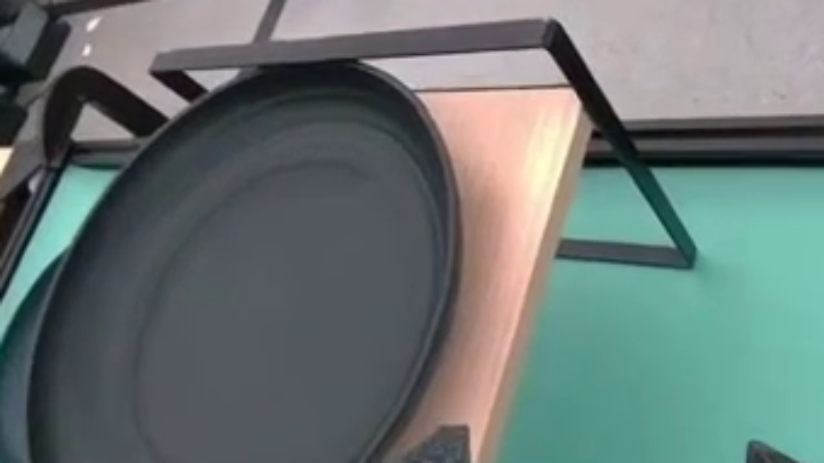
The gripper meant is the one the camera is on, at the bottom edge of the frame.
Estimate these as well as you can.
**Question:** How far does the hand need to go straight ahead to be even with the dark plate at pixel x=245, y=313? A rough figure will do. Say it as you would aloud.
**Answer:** Seven inches.

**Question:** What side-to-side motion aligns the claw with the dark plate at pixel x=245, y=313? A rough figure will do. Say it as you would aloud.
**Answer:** Left by five inches.

